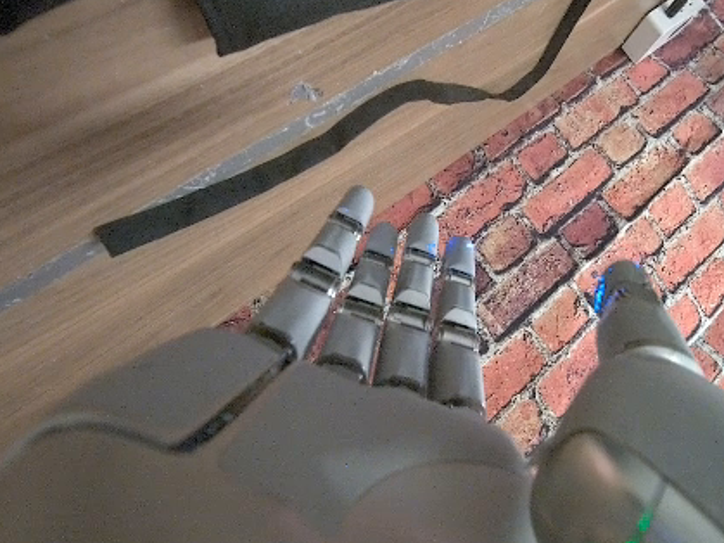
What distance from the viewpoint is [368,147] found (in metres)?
0.388

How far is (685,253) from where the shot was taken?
1.813 feet

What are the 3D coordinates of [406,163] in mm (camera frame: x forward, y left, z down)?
(479, -59, -122)

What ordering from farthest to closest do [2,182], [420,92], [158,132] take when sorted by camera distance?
[420,92] → [158,132] → [2,182]

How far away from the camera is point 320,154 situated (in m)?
0.320

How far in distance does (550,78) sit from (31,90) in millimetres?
597

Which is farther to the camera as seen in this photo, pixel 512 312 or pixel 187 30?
pixel 512 312

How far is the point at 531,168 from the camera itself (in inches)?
23.23

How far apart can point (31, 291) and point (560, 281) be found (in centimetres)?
56.6

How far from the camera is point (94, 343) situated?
0.367 meters

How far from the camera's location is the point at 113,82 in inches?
7.87

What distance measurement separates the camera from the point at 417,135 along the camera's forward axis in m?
0.435

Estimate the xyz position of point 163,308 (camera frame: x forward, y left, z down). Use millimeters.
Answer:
(394, 175, 33)

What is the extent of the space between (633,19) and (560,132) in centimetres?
21.2

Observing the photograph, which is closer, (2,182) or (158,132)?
(2,182)

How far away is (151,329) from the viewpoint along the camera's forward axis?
1.360 ft

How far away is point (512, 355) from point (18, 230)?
498mm

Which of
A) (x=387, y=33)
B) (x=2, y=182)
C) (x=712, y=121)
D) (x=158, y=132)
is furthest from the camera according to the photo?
(x=712, y=121)

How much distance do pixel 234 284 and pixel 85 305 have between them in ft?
0.464

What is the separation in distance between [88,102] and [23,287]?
0.127 metres

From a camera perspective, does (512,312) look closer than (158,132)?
No

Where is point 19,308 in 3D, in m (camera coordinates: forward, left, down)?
(0.281, 0.203, 0.023)

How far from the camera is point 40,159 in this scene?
0.691 feet
